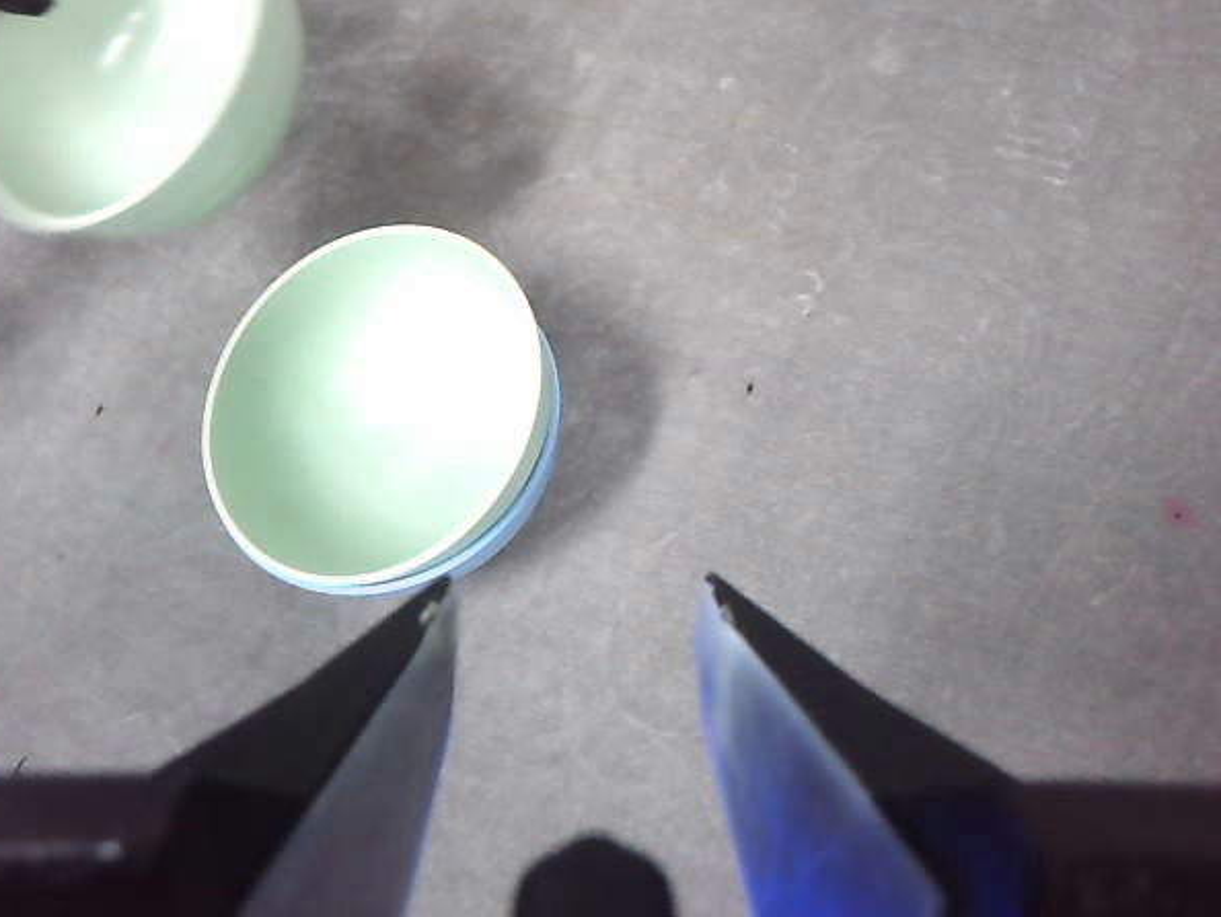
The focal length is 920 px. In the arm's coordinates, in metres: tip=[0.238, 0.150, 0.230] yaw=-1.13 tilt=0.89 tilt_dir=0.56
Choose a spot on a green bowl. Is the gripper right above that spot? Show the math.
Green bowl: pixel (126, 109)
Going straight down, the gripper lands at: (666, 804)
Error right in the picture ≈ -0.218 m
Error up in the picture ≈ 0.271 m
Picture right, in the arm's axes = (cos(yaw), sin(yaw)) = (cos(-1.13), sin(-1.13)) = (0.427, -0.904)
Picture up, in the arm's axes = (-sin(yaw), cos(yaw)) = (0.904, 0.427)
Move = error right × picture right + error up × picture up = -0.218 × (0.427, -0.904) + 0.271 × (0.904, 0.427) = (0.152, 0.313) m
Goal = tip + move = (0.238, 0.150) + (0.152, 0.313) = (0.390, 0.463) m
Distance to move = √(0.152² + 0.313²) = 0.348 m
Lined up (within 0.02 m)? 0.348 ≥ 0.02, so no
